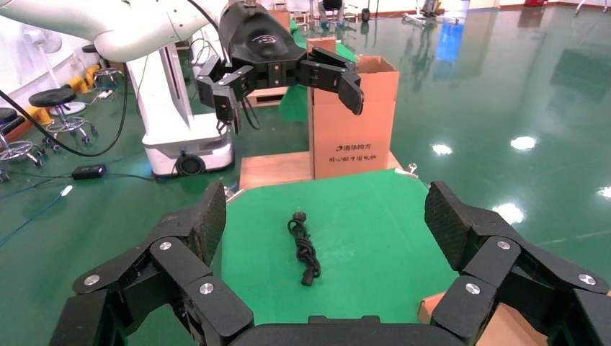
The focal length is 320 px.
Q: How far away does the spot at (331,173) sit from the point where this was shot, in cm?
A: 162.9 cm.
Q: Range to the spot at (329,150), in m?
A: 1.542 m.
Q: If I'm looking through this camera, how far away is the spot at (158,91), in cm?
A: 193.9 cm.
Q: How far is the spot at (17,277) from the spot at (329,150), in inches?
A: 66.8 in.
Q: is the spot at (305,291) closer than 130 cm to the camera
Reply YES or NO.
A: YES.
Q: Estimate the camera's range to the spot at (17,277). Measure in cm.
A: 157.3 cm.
